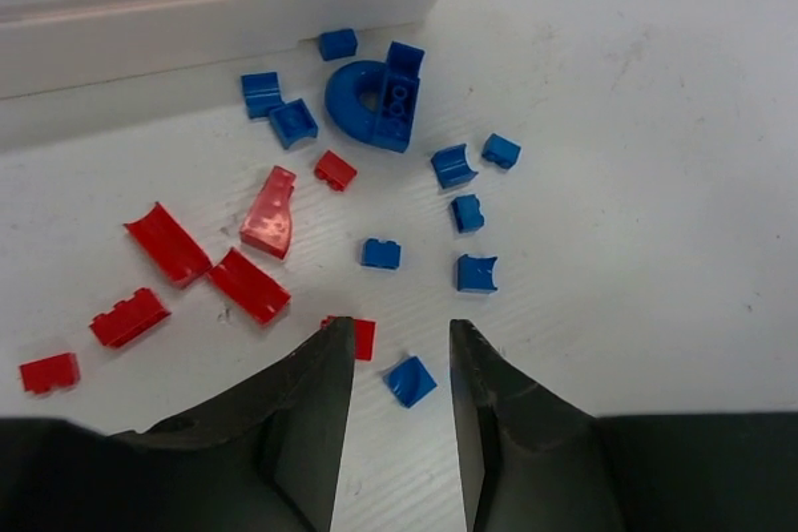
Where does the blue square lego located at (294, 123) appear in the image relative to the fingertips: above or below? Above.
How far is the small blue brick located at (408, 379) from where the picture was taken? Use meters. 0.220 m.
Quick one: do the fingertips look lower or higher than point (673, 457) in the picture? Higher.
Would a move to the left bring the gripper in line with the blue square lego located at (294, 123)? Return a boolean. True
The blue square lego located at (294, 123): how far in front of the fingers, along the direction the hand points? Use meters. 0.112 m.
